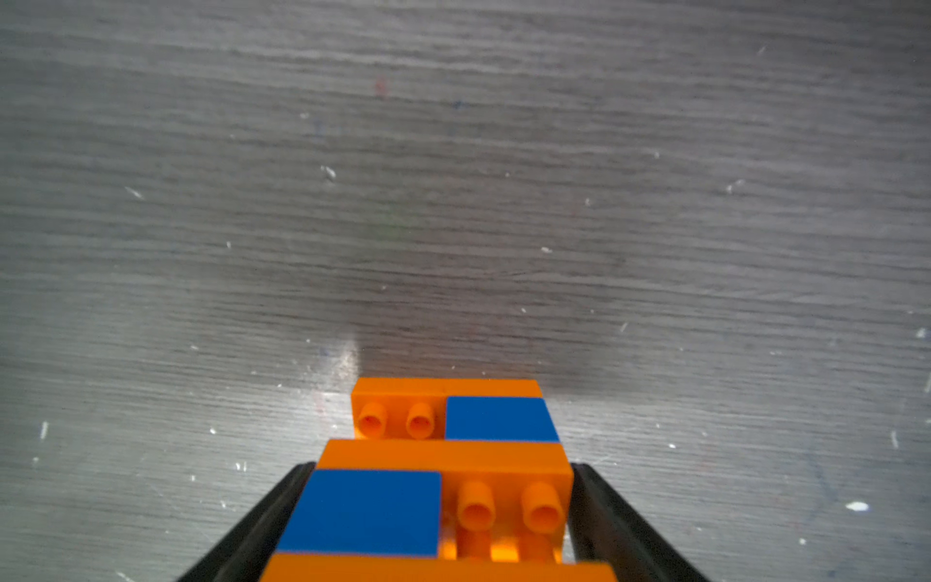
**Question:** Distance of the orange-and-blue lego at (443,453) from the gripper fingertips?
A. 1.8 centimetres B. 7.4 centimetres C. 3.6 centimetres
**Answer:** A

